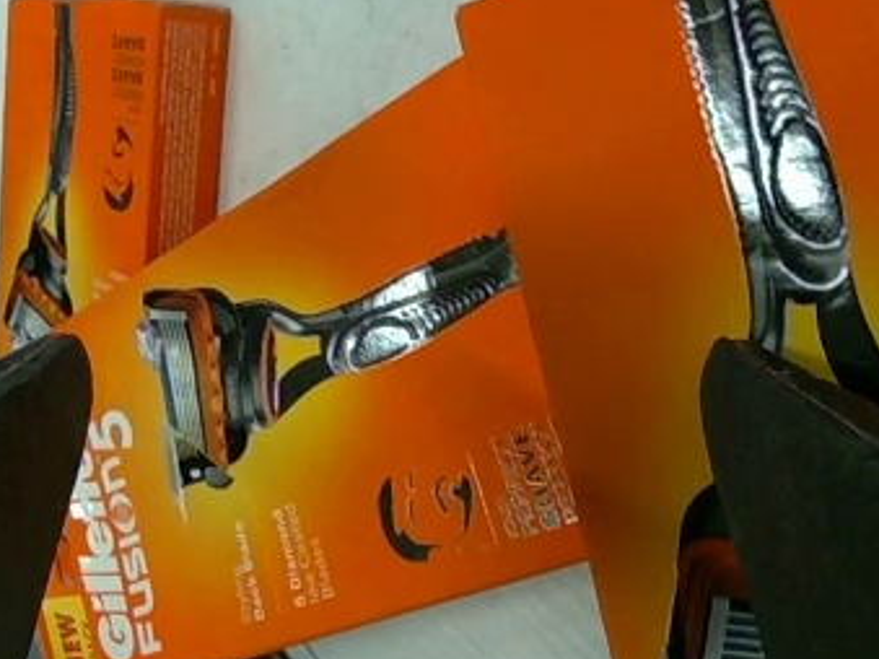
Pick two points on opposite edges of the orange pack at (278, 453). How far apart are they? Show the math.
Actual size ≈ 9.7 cm
Opposite edges: (216, 223), (327, 631)
Size in the image = √((327 − 216)² + (631 − 223)²) = 423 px
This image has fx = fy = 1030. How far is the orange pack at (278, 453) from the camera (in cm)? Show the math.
Distance = focal length × actual size / size in the image = 1030 × 9.7 / 423 = 23.6 cm
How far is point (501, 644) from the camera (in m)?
0.24
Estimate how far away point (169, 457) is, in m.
0.26
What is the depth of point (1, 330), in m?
0.37
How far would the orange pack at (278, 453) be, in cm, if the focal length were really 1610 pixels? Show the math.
Distance = focal length × actual size / size in the image = 1610 × 9.7 / 423 = 36.9 cm
